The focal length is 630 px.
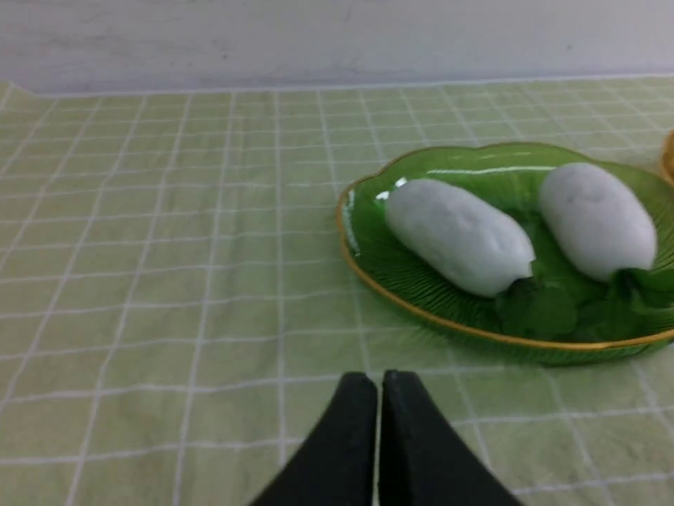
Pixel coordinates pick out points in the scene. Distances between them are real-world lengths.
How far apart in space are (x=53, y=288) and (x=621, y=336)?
353 mm

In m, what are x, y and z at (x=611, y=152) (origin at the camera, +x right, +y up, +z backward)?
(0.257, 0.095, -0.587)

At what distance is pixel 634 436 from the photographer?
30.6 cm

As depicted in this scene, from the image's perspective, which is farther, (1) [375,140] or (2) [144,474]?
(1) [375,140]

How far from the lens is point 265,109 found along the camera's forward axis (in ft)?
2.24

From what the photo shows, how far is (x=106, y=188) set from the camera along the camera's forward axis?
1.775ft

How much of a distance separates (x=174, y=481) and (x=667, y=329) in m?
0.26

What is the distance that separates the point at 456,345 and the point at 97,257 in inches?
10.19

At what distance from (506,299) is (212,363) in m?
0.17

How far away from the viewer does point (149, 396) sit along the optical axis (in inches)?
13.43

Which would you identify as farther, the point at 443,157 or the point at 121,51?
the point at 121,51

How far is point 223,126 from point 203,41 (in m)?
0.14

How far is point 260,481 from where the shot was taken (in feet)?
0.96

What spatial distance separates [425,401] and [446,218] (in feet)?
0.99

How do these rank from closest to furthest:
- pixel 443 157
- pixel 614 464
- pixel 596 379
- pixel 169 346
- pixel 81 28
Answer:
1. pixel 614 464
2. pixel 596 379
3. pixel 169 346
4. pixel 443 157
5. pixel 81 28

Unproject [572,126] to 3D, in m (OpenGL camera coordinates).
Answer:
(0.240, 0.128, -0.638)

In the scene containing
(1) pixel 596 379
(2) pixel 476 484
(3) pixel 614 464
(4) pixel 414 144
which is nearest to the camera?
(2) pixel 476 484

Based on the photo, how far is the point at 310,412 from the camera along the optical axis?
0.33m

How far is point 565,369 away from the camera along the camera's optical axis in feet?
1.13

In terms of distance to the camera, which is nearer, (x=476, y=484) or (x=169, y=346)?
(x=476, y=484)

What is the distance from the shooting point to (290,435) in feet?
1.03

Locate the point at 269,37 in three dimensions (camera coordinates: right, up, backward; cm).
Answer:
(-7.7, 24.5, -73.1)

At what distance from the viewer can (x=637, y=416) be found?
0.32 m
